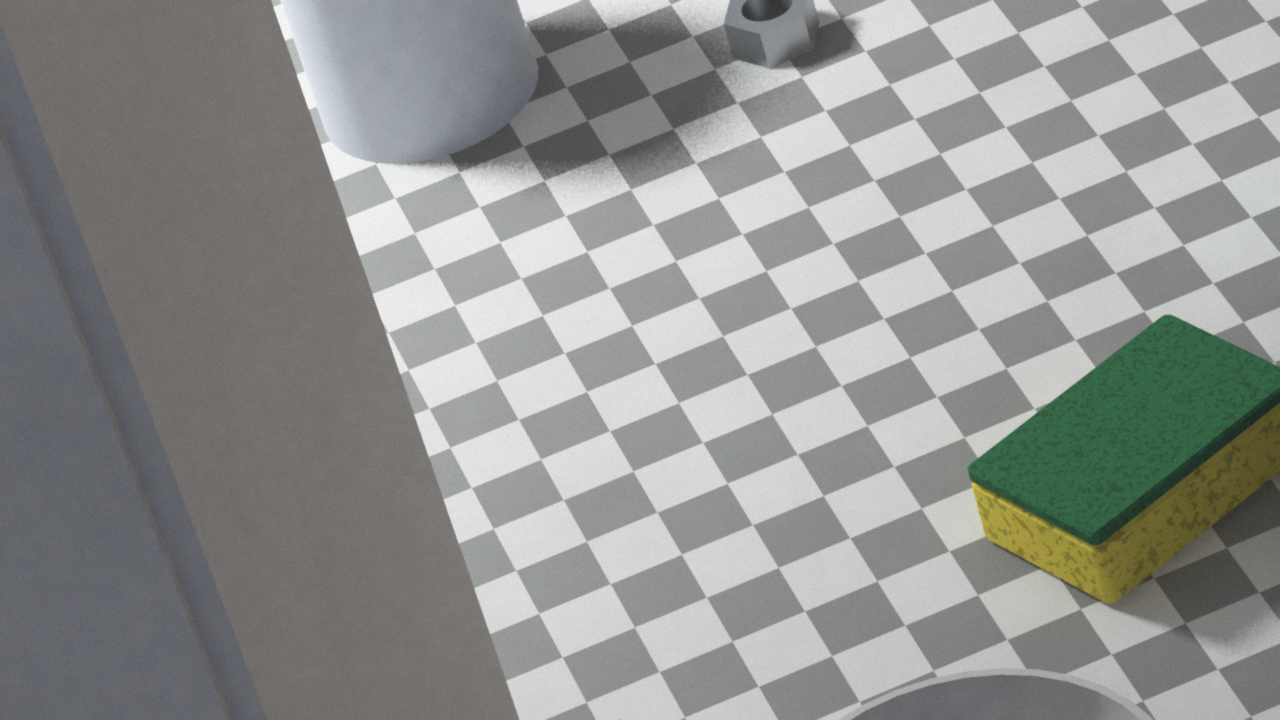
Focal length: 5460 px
Let me know the depth of the nut seen at column 770, row 30. In m, please. A rough figure will do.
2.1
Let me know the depth of the sponge seen at column 1133, row 459. In m, please. A rough figure will do.
1.8
Let me know the depth of the spot at column 1169, row 392. In m, please. A rough figure will do.
1.8
Let me know the depth of the spot at column 105, row 137. In m, please. A rough figure will do.
1.3
Let me know the depth of the spot at column 842, row 461. In m, please. A rough figure will do.
1.9
Let me know the depth of the spot at column 0, row 488. In m, please. A rough figure will do.
1.3
Estimate how far from the lens the spot at column 101, row 83 is. In m, please. A rough figure will do.
1.3
